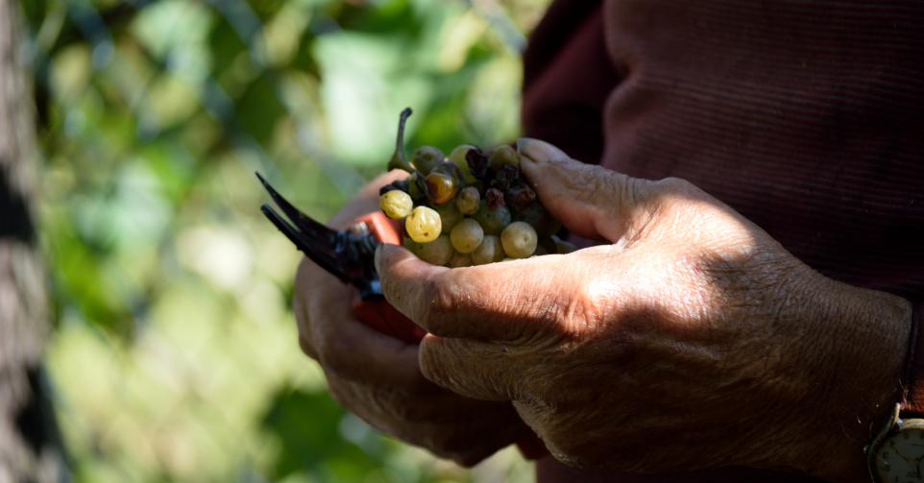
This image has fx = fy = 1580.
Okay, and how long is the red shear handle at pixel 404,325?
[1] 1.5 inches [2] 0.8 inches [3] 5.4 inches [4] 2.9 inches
3
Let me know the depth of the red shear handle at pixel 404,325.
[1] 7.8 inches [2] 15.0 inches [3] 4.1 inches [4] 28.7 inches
4
